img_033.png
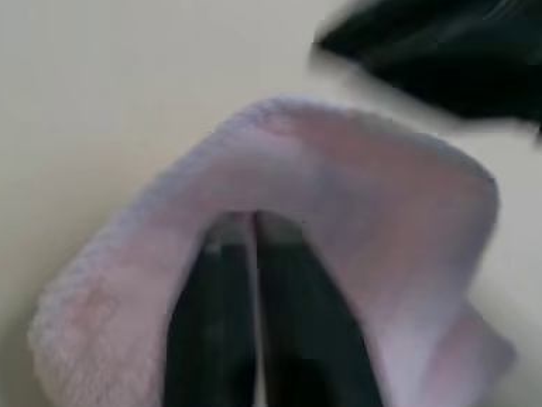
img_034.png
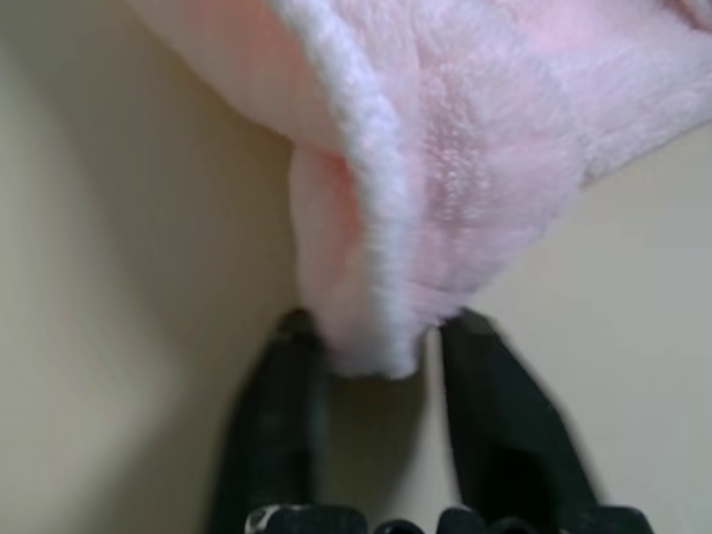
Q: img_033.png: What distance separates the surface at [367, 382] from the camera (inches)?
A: 3.2
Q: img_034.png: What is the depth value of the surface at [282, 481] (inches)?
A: 2.9
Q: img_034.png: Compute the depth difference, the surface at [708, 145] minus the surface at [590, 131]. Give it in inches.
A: 0.9
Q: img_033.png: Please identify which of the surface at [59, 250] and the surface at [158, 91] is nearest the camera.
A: surface at [59, 250]
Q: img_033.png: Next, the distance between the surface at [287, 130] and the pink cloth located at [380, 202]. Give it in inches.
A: 1.6
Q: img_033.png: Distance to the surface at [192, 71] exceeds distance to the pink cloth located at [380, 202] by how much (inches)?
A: 4.6
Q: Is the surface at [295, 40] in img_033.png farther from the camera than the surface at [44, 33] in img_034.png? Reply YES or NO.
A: YES
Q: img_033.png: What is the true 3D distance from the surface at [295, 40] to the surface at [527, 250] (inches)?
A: 7.3
